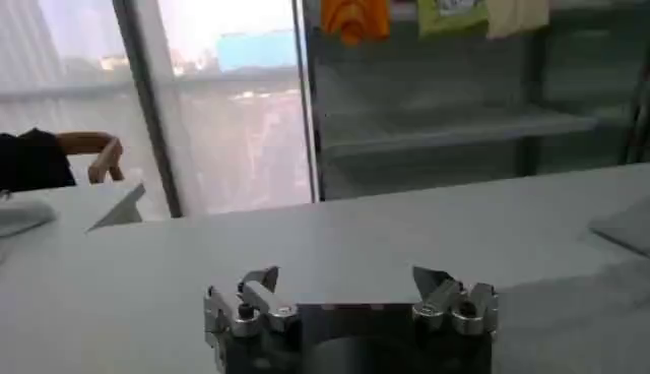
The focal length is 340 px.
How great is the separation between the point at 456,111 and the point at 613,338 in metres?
1.16

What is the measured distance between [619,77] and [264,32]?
1.26 metres

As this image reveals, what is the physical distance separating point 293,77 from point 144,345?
1365mm

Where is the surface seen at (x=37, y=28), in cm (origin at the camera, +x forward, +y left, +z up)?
(136.7, 118.4, 66.4)

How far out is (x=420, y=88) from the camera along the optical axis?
4.423ft

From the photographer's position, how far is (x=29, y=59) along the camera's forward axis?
140.4 cm

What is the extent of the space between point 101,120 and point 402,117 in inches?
52.71

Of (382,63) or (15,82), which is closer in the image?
(382,63)

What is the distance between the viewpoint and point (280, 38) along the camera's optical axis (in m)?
1.42

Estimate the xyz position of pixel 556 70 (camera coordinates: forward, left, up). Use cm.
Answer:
(124.2, -86.0, 45.1)

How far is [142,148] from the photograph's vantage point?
1.57 meters

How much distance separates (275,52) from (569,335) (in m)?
1.44

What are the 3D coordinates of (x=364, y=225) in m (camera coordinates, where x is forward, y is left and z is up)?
(0.419, -0.047, -0.042)

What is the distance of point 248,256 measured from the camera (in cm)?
37.2

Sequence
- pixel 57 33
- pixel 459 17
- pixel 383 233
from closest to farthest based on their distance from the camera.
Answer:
pixel 383 233, pixel 459 17, pixel 57 33

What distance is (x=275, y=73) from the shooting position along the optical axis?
1.47 m

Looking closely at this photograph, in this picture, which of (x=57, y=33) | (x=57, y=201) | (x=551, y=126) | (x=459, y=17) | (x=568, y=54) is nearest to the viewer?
(x=57, y=201)

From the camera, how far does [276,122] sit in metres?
1.55

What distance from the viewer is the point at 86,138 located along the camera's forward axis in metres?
1.38

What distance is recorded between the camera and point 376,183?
1.45m

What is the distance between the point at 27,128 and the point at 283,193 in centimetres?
118.7
